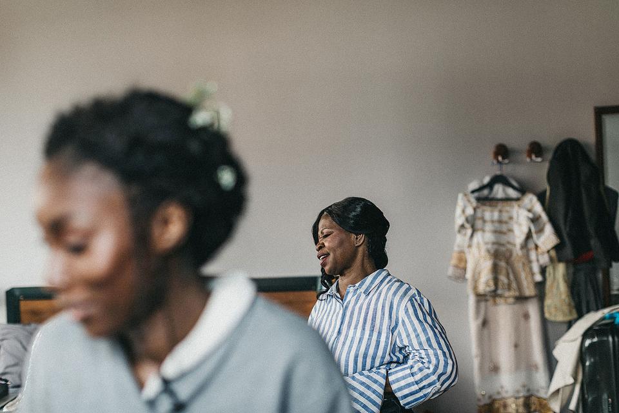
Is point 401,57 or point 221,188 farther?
point 401,57

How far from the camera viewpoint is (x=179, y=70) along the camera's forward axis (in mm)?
4070

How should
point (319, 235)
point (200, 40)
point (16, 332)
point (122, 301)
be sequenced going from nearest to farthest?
1. point (122, 301)
2. point (319, 235)
3. point (16, 332)
4. point (200, 40)

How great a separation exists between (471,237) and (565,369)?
1023 millimetres

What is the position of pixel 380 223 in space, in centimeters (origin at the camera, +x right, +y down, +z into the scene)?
(28, 7, 253)

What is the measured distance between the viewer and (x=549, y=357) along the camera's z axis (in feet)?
13.0

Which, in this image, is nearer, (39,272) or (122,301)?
(122,301)

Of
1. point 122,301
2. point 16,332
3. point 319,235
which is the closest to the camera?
point 122,301

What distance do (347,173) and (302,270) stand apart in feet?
2.18

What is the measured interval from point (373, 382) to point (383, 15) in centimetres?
259

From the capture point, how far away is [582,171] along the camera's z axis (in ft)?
12.5

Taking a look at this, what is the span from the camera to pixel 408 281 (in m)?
3.99

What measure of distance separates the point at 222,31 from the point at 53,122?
3.45 meters

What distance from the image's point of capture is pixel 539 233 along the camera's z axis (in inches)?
147

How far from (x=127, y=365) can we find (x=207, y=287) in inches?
5.8

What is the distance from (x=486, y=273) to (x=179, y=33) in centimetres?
241

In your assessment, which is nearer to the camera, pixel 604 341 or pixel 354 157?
pixel 604 341

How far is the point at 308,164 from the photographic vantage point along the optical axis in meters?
4.00

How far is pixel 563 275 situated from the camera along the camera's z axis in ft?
12.4

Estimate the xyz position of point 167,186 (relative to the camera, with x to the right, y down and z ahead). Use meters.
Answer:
(-0.17, -0.02, 0.75)

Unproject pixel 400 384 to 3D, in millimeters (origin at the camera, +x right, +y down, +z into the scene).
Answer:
(307, 605, 2162)

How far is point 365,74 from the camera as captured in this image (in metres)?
4.02

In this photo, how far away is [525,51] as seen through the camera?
4.00 m
